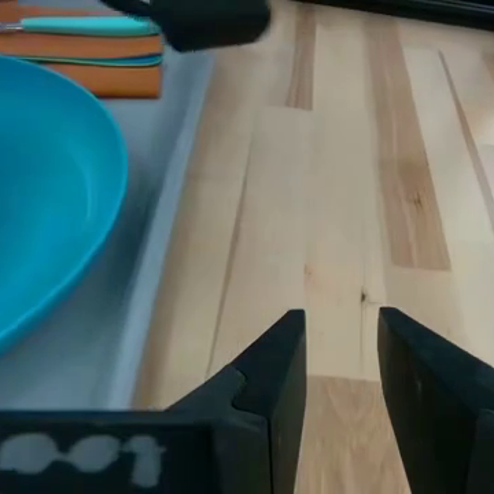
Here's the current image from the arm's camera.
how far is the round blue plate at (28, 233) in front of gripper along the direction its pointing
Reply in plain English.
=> Close to 13.1 cm.
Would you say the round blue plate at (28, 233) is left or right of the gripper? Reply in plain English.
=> Pretty sure it's left.
